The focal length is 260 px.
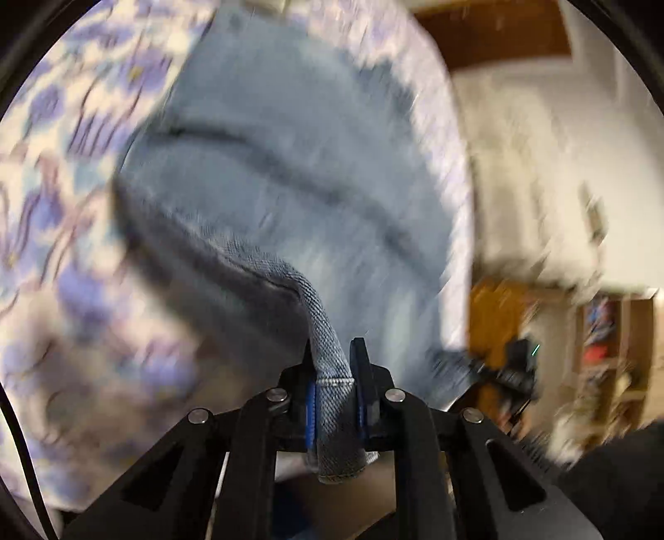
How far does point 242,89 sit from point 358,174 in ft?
0.616

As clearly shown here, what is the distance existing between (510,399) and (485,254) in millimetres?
974

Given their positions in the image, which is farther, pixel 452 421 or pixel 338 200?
pixel 338 200

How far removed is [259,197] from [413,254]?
1.016 ft

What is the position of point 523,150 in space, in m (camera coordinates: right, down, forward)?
(1.145, -0.779, 1.046)

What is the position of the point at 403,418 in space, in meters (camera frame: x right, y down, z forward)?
(0.022, 0.041, 0.067)

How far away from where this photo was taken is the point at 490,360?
42.40 inches

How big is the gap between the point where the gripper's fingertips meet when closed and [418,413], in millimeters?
68

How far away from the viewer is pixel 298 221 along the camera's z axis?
0.787 feet

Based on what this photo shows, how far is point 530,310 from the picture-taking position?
1.130 m

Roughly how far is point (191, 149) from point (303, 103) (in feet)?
0.509

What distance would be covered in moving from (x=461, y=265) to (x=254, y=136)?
26.43 inches

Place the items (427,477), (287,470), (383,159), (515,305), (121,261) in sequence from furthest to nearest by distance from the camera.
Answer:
(515,305) > (383,159) > (287,470) > (121,261) > (427,477)

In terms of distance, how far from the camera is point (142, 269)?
0.140 meters

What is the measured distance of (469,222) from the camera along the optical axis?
77.2 centimetres

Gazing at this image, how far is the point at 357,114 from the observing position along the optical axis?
317mm

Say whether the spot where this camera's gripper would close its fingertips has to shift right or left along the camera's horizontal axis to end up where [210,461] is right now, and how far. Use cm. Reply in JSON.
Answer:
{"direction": "left", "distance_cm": 3.4}

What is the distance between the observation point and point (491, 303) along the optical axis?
1.137 m

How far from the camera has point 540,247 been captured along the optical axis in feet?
3.136

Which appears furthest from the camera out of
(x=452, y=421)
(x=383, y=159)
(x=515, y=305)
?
(x=515, y=305)

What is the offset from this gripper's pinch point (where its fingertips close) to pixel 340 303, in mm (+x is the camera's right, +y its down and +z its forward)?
(11, -12, 144)

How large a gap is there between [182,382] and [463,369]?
0.398 meters

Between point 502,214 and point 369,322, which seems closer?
point 369,322

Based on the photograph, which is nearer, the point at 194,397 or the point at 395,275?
the point at 194,397

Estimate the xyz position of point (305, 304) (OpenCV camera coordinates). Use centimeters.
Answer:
(-1.0, 0.9, 10.4)

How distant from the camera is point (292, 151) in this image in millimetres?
236

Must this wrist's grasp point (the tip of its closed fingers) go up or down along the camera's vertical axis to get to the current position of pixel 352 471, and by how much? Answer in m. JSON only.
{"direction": "down", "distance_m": 0.036}
